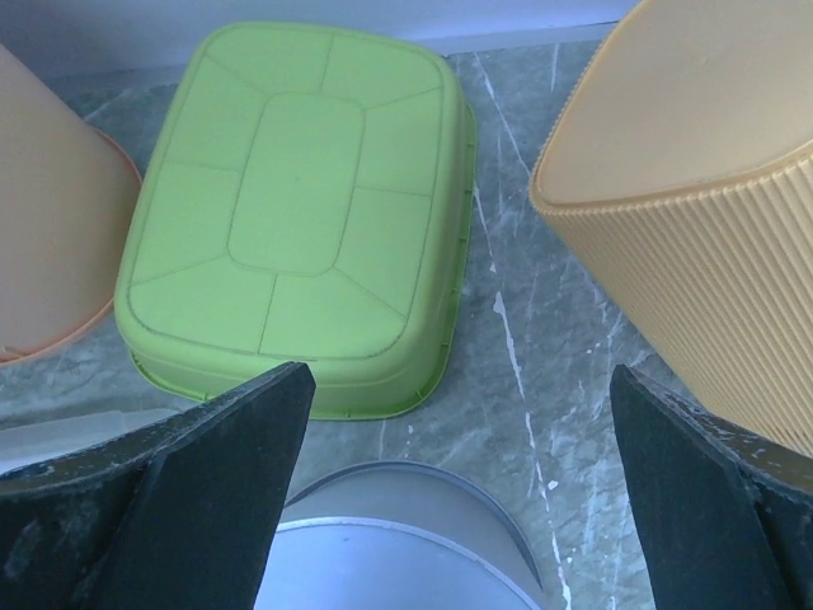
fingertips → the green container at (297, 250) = 0.31m
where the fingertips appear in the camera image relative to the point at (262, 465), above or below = above
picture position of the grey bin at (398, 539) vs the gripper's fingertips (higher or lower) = lower
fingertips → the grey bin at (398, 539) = 0.08m
